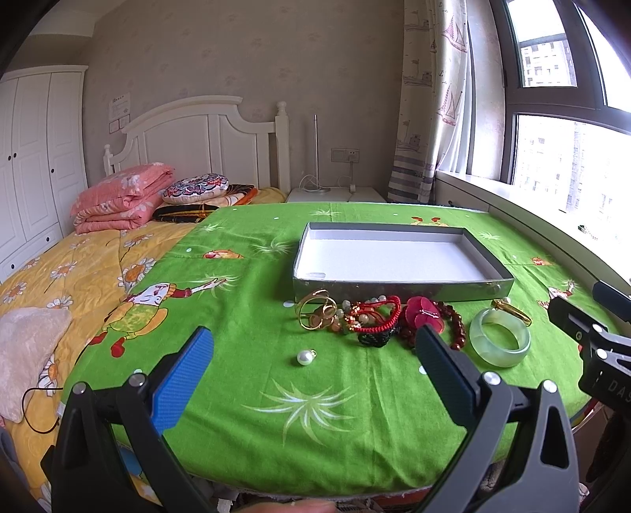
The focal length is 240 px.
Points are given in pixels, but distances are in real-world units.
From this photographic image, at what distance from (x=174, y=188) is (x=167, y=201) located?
76 mm

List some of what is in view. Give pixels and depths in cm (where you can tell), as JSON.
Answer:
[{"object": "gold bangle", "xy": [511, 310]}, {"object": "yellow quilt", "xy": [59, 284]}, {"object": "pale green jade bangle", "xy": [499, 337]}, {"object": "loose pearl", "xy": [305, 358], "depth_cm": 19.8}, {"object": "dark red bead bracelet", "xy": [454, 322]}, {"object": "red cord bracelet", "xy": [375, 316]}]

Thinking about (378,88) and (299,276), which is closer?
(299,276)

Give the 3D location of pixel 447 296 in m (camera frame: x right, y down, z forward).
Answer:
(0.159, 0.043, 0.259)

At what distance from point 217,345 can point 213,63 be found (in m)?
1.732

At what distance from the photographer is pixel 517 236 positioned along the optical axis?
0.445 metres

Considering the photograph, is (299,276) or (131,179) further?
(131,179)

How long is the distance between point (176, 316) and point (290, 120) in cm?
139.9

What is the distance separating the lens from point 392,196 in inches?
48.27

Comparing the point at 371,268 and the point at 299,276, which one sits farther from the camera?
the point at 371,268

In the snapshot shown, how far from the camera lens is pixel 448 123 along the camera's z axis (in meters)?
0.819

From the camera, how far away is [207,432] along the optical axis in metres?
0.136

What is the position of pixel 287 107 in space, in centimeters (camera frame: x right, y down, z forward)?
(-16.7, -93.2, 126.9)

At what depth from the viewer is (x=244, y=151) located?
4.537ft

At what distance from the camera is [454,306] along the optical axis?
0.845 ft

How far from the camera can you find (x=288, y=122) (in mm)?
1297

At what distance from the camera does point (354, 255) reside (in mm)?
366

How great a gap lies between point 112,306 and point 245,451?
2.114 feet
